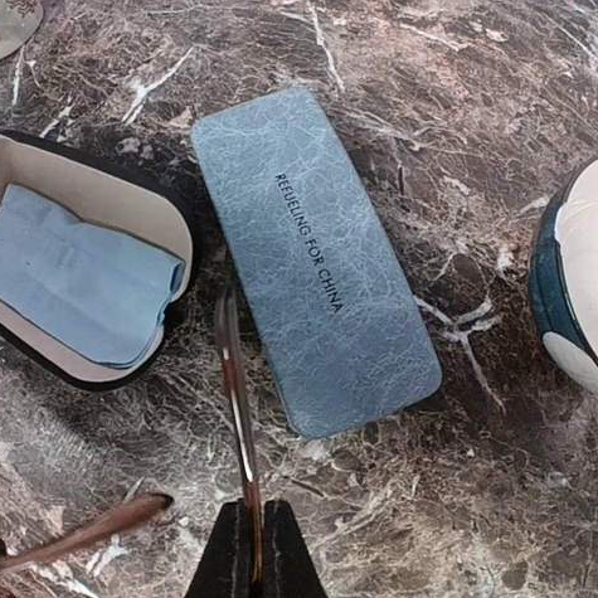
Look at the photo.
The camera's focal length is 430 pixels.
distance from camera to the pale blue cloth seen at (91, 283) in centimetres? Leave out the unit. 21.4
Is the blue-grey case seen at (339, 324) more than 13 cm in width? No.
